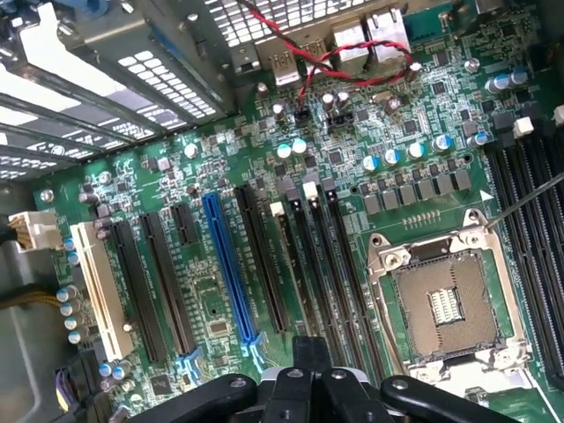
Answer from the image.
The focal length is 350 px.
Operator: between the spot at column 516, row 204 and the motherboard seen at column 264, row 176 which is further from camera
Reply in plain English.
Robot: Of the spot at column 516, row 204 and the motherboard seen at column 264, row 176, the one farther from the camera is the motherboard seen at column 264, row 176.
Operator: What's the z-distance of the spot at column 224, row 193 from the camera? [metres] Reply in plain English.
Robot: From the viewpoint of this photo, the spot at column 224, row 193 is 0.213 metres away.
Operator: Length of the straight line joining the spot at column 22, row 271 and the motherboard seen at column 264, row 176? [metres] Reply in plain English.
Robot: The segment joining the spot at column 22, row 271 and the motherboard seen at column 264, row 176 has a length of 0.161 metres.
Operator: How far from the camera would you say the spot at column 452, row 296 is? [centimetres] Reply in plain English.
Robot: The distance from the camera to the spot at column 452, row 296 is 20.2 centimetres.
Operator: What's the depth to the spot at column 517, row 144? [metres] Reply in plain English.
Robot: In camera coordinates, the spot at column 517, row 144 has a depth of 0.181 metres.
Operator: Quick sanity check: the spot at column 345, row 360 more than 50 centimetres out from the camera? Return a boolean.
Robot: False
